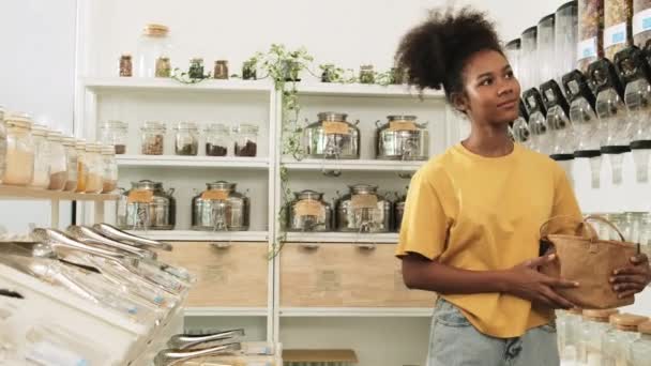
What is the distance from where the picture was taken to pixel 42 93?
385 cm

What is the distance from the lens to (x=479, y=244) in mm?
1629

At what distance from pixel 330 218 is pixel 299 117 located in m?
0.58

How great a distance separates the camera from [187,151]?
3.50 m

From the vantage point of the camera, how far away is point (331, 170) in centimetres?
363

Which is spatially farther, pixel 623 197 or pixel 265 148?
pixel 265 148

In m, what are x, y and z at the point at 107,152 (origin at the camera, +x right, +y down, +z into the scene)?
(-0.69, -0.10, 2.41)

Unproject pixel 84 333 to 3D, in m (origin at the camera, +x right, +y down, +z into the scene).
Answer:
(-0.34, 0.21, 1.08)

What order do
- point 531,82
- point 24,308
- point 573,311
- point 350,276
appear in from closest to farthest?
point 24,308 → point 573,311 → point 531,82 → point 350,276

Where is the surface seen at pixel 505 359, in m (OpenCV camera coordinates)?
(0.38, 0.37, 1.60)

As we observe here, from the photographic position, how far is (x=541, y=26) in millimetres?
2527

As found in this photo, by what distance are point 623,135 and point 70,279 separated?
56.6 inches

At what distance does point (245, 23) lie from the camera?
3.85 metres

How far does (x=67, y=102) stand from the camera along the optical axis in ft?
12.7

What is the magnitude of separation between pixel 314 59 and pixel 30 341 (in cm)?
297

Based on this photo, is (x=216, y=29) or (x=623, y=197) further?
(x=216, y=29)

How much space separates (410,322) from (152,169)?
1499mm

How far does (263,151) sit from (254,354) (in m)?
1.80

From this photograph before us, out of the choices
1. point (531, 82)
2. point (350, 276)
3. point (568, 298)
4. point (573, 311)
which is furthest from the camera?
point (350, 276)

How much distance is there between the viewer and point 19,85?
386 cm

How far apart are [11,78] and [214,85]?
1.15 meters

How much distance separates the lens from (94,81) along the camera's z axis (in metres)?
3.45
